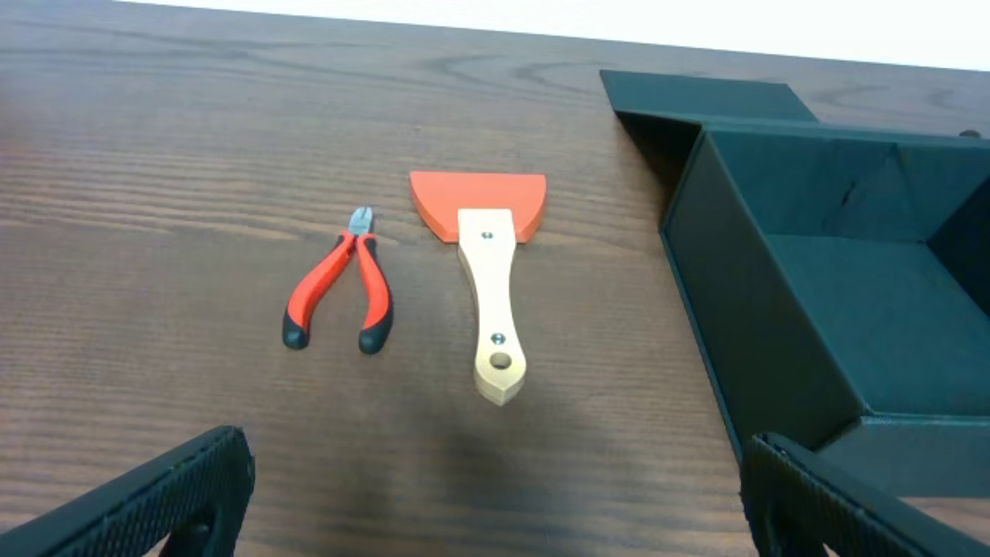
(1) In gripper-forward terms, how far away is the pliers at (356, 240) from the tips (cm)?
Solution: It's 20.8 cm.
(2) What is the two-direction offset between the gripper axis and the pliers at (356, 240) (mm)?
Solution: You'd move 85 mm left and 39 mm down.
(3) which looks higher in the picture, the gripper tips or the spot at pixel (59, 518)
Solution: The gripper tips are higher in the picture.
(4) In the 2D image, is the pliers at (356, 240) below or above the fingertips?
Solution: In the 2D image, the pliers at (356, 240) is above the fingertips.
